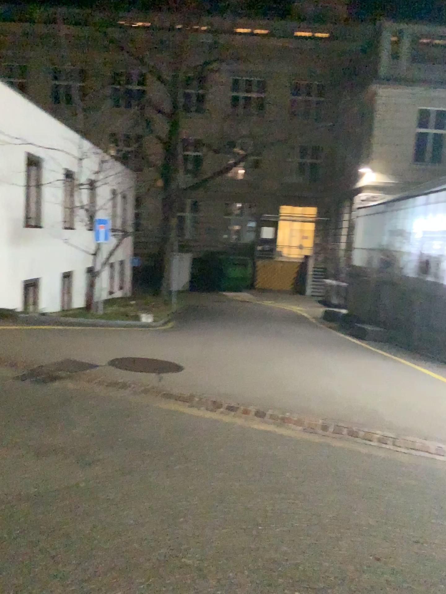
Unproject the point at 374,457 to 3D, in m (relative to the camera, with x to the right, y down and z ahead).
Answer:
(1.28, 1.40, 4.16)

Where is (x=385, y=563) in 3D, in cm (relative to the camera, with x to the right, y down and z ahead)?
(90, 151, 272)

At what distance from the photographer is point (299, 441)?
437 centimetres

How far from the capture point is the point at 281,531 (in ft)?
9.59

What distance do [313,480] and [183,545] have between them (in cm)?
129

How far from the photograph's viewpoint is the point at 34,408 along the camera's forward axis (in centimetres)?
442

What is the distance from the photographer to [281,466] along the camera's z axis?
381cm

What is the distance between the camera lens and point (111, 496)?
3.11 m

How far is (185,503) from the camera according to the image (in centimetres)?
312

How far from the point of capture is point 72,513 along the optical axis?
2.88 meters

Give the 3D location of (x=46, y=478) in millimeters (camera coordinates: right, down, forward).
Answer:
(-1151, 1230, 3238)

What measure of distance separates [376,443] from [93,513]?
8.72ft

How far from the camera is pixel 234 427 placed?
15.0 ft

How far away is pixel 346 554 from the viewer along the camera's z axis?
9.08ft
